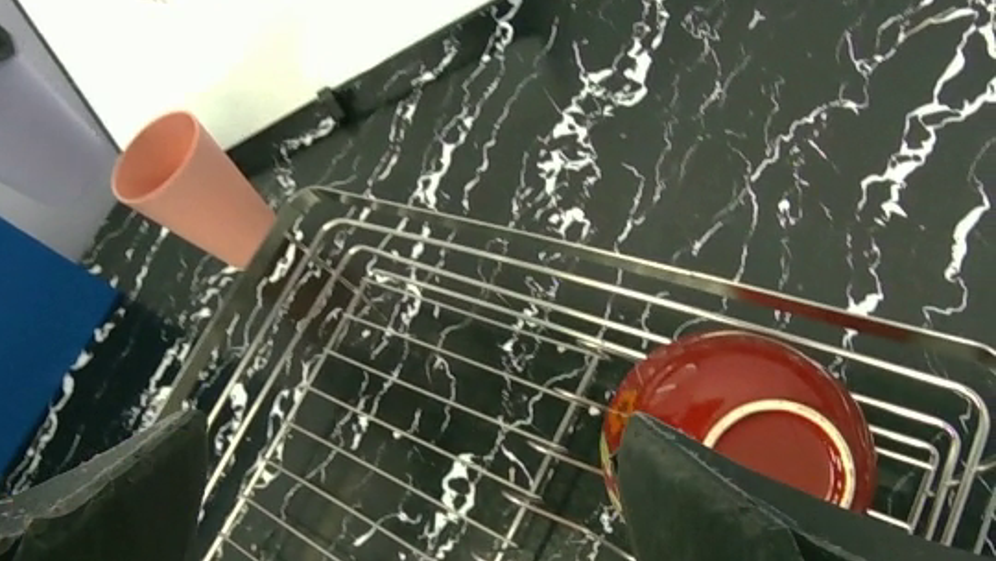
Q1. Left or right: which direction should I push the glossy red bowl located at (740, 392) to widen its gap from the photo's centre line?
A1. Right.

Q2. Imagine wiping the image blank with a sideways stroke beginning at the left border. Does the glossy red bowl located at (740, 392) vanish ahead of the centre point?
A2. No.

